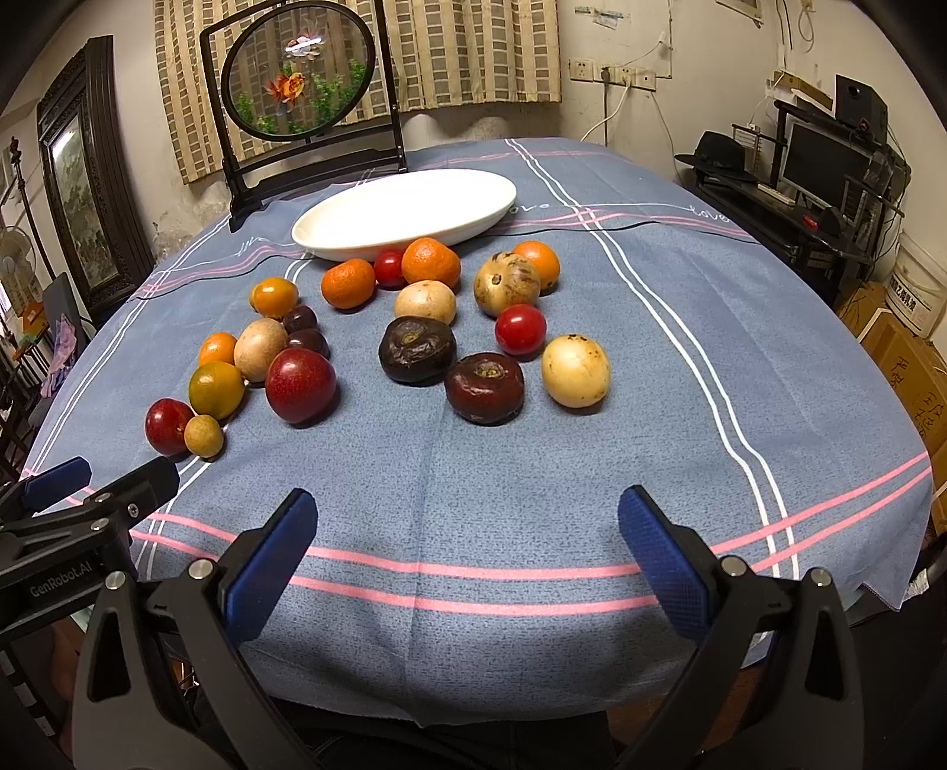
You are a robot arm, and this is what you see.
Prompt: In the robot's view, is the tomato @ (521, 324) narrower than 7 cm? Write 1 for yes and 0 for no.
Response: 1

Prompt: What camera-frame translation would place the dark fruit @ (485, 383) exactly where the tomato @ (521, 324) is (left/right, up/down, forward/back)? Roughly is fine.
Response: right 2 cm, up 3 cm, forward 2 cm

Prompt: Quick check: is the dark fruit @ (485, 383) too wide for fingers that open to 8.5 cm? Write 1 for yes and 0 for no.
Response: 0

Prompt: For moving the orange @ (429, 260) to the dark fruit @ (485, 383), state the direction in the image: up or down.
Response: down

